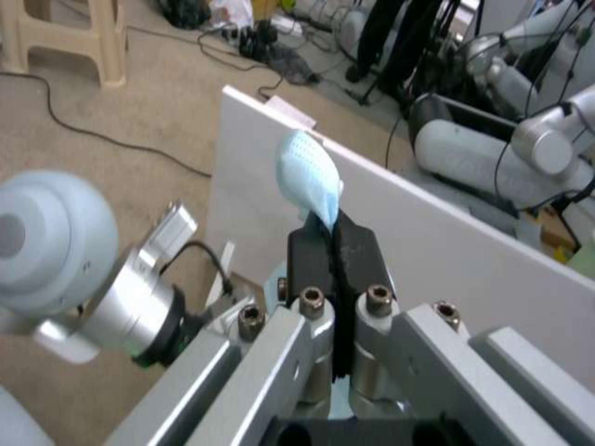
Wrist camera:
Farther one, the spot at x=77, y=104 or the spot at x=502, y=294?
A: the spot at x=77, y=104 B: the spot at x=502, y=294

A

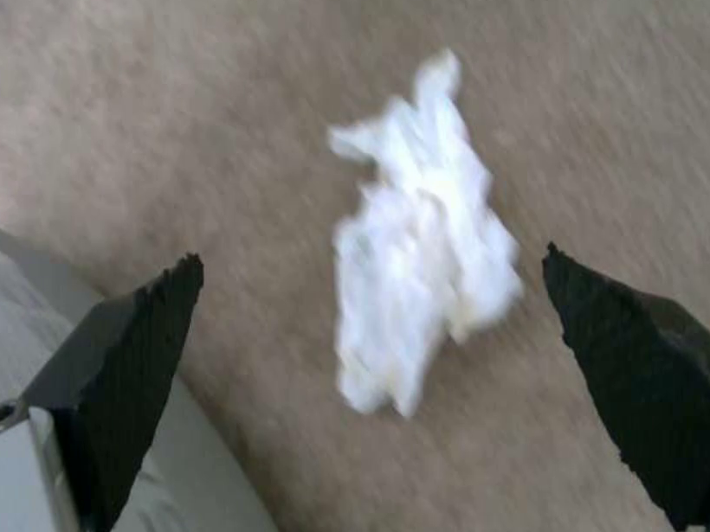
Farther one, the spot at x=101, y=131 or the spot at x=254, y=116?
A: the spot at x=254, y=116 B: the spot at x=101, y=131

B

